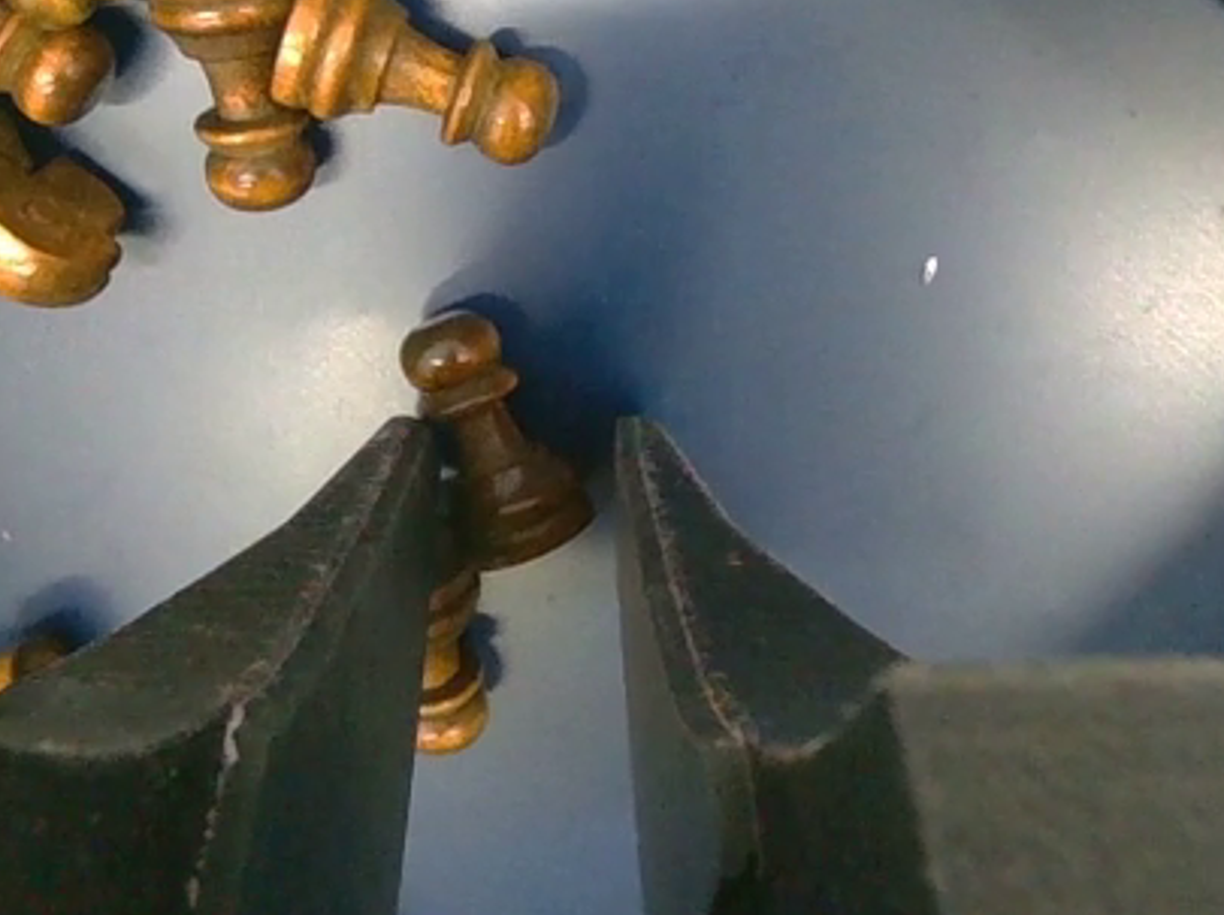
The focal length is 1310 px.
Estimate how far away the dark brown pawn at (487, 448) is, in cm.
14.8
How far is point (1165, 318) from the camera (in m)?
0.141
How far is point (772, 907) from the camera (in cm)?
5.3
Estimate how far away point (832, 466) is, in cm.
15.1
